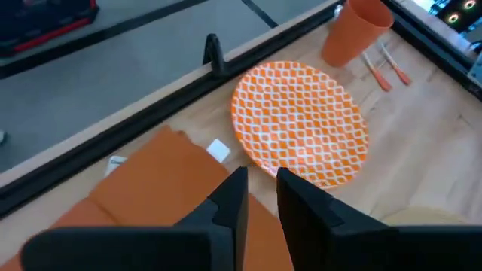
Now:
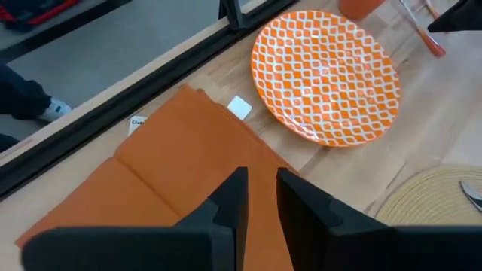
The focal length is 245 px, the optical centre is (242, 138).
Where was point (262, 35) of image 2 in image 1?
[242, 81]
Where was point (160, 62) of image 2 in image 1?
[143, 103]
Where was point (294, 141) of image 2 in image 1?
[269, 185]
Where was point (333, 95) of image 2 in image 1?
[307, 139]
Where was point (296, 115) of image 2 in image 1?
[273, 158]
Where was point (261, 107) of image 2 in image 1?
[239, 150]
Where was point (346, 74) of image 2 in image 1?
[319, 120]
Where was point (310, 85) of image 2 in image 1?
[286, 130]
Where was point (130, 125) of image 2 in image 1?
[108, 165]
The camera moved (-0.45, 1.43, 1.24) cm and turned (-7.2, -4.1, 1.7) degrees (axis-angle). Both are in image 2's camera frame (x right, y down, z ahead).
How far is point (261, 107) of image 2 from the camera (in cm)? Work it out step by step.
In image 1: (239, 150)
Lens distortion: small
With the camera's turn undone = (239, 150) rotated by (7.2, 4.1, -1.7) degrees = (256, 119)
Disparity in y = 119 − 107 = 12 px
Pixels from centre = 119 − 138 = -19 px
Depth = (focal length × move down − pixels from centre × move ahead) / disparity = (245 × 1.43 − (-19) × 1.24) / 12 = (350.35 − (-23.56)) / 12 = 373.91 / 12 = 31.2 cm
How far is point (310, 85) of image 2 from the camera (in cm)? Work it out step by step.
In image 1: (286, 130)
Lens distortion: small
With the camera's turn undone = (286, 130) rotated by (7.2, 4.1, -1.7) degrees = (304, 97)
Disparity in y = 97 − 85 = 12 px
Pixels from centre = 97 − 138 = -41 px
Depth = (focal length × move down − pixels from centre × move ahead) / disparity = (245 × 1.43 − (-41) × 1.24) / 12 = (350.35 − (-50.84)) / 12 = 401.19 / 12 = 33.4 cm
